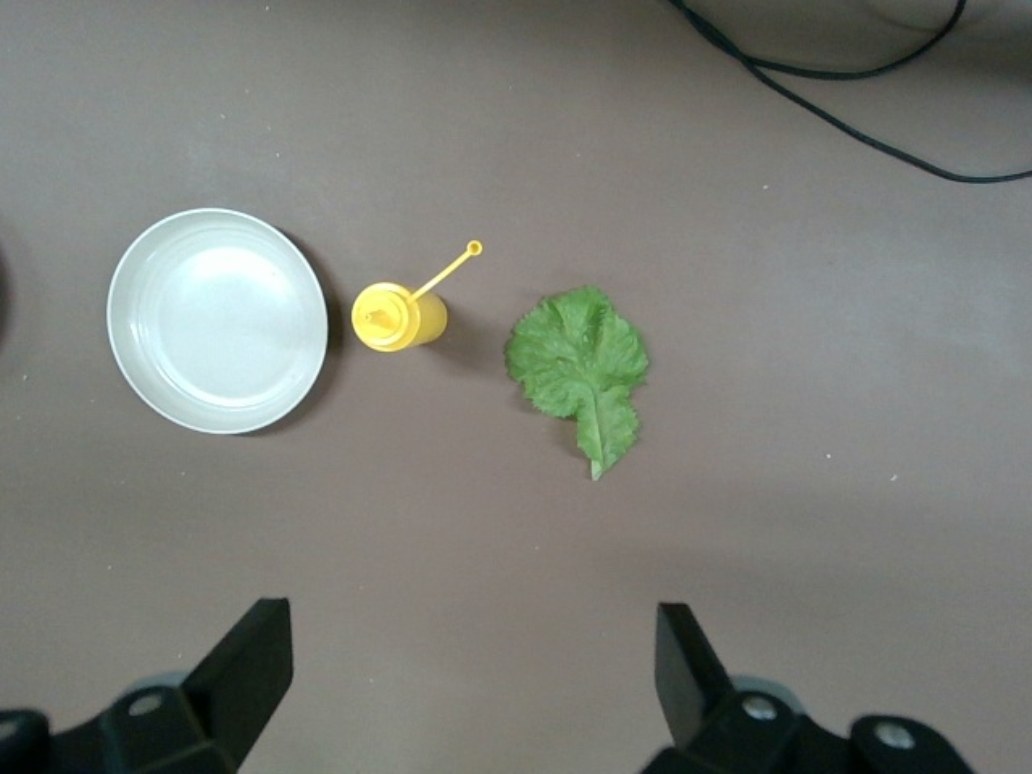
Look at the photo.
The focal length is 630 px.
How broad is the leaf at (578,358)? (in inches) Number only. 5.6
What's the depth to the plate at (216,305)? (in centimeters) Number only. 56.5
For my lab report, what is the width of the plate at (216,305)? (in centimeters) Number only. 19.8
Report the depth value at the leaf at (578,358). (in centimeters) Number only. 54.7
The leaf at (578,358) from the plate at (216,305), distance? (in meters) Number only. 0.331
